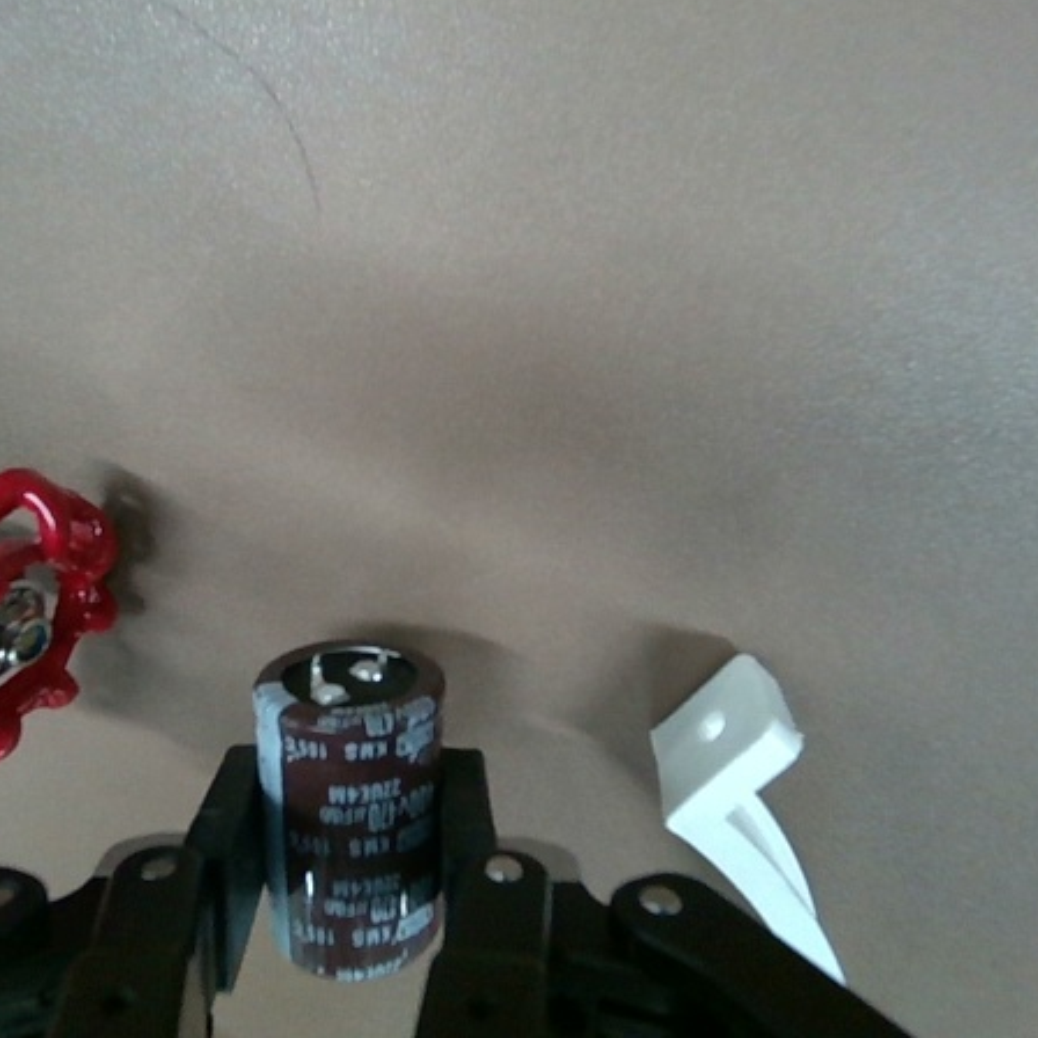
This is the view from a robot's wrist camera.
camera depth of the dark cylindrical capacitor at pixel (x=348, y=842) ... 5 inches
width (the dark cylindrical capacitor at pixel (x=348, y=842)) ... 1 inch
